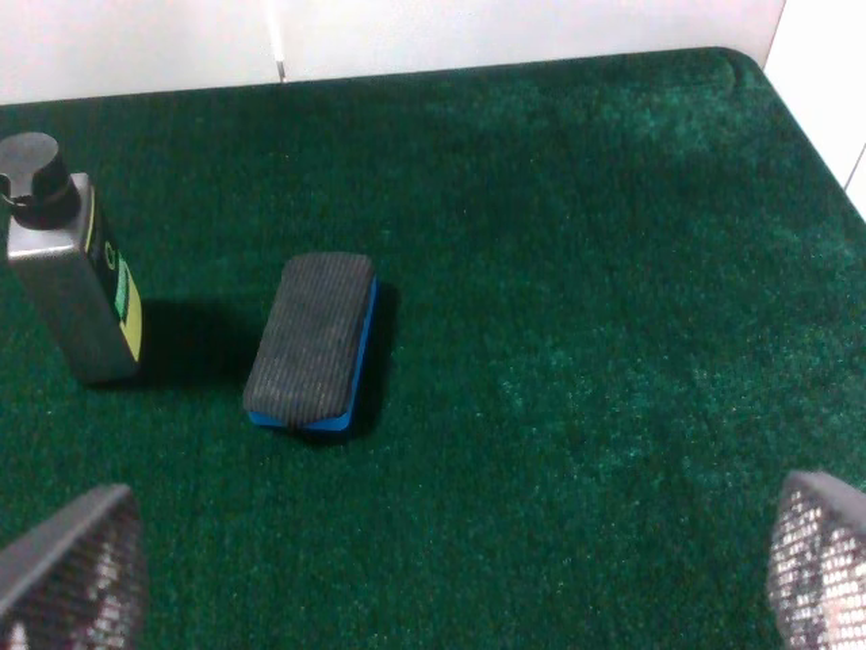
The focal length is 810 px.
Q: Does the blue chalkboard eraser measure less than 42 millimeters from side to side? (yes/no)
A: no
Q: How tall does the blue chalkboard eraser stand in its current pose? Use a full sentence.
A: As it sits, the blue chalkboard eraser is 30 millimeters tall.
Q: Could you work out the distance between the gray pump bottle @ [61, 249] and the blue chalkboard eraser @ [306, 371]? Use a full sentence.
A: Taking depth into account, the gray pump bottle @ [61, 249] and the blue chalkboard eraser @ [306, 371] are 131 millimeters apart.
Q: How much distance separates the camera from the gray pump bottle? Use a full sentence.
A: The gray pump bottle is at a depth of 390 millimeters.
